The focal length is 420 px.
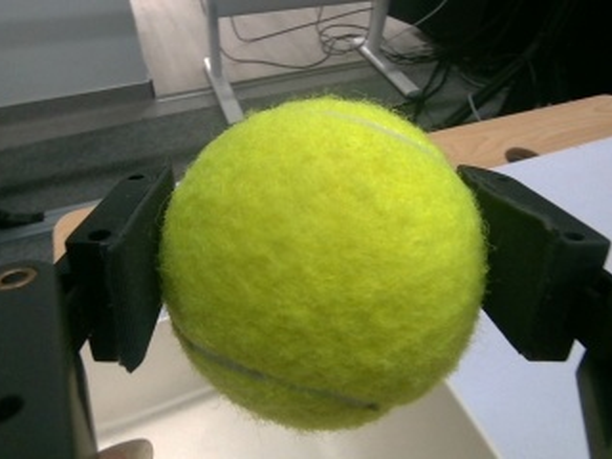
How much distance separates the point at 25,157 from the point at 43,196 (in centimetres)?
21.6

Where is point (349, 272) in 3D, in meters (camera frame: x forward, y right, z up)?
(0.073, 0.007, -0.008)

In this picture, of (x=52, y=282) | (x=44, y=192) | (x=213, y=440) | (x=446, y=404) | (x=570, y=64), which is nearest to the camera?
(x=52, y=282)

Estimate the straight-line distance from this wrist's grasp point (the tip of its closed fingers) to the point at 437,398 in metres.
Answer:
0.112

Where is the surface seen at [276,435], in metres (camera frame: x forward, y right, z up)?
(0.274, -0.020, -0.136)

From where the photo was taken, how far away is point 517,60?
4.965ft

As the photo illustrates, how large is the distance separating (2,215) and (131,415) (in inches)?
47.45

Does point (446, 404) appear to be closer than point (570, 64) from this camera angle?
Yes

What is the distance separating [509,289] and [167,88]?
1.893m

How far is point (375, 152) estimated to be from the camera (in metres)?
0.079

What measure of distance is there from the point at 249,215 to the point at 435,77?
2.098 metres

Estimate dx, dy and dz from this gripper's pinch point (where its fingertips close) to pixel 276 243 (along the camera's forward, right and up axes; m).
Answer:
(-0.034, -0.005, -0.007)

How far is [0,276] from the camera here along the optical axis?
0.232 feet

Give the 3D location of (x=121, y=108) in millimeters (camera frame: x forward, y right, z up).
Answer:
(1647, -751, 494)

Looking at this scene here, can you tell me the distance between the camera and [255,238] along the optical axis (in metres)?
0.075

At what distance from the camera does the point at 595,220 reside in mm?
442

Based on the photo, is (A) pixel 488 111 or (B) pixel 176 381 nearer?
(B) pixel 176 381

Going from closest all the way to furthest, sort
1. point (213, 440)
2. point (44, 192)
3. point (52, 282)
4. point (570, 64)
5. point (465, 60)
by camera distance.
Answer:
point (52, 282) < point (213, 440) < point (44, 192) < point (570, 64) < point (465, 60)

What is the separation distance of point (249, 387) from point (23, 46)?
1.773 meters

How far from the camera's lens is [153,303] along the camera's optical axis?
0.092 metres

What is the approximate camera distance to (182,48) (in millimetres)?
1996

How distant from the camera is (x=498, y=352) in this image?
0.329 m

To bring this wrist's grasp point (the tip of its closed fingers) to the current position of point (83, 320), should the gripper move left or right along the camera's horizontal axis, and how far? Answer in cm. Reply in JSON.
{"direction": "left", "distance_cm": 4.3}

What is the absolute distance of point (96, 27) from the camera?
1.453 metres

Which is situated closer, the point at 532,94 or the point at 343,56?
the point at 532,94

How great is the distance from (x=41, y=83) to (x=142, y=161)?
515 mm

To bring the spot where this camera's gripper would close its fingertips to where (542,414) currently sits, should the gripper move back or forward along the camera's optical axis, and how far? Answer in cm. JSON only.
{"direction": "forward", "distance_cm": 19.4}
